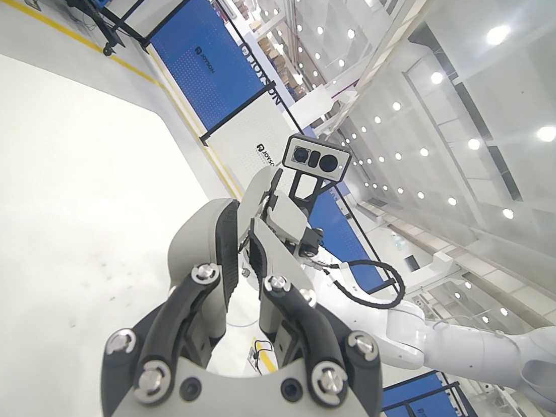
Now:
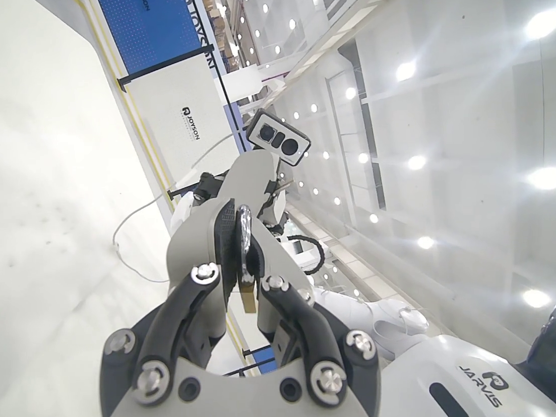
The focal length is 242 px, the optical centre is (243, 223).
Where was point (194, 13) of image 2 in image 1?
[253, 62]
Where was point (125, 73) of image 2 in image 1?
[205, 131]
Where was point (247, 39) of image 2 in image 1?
[308, 64]
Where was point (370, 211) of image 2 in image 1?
[501, 205]
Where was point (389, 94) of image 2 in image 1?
[485, 65]
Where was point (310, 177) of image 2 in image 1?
[410, 180]
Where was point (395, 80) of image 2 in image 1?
[488, 48]
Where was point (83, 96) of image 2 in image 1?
[150, 159]
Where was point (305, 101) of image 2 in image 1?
[384, 102]
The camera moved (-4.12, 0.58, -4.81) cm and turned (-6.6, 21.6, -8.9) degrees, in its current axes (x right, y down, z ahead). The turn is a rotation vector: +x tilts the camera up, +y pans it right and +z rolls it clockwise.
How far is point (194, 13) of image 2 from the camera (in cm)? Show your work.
Match in image 1: (253, 62)
Lens distortion: too large to triangulate
Estimated depth ≈ 251.2 cm
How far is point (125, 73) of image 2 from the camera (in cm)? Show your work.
Match in image 1: (205, 131)
Lens distortion: small
With the camera's turn undone = (205, 131) rotated by (6.6, -21.6, 8.9) degrees = (116, 68)
Shift in x = 116 − 125 = -9 px, too small to triangulate
Estimated depth ≈ 267.8 cm
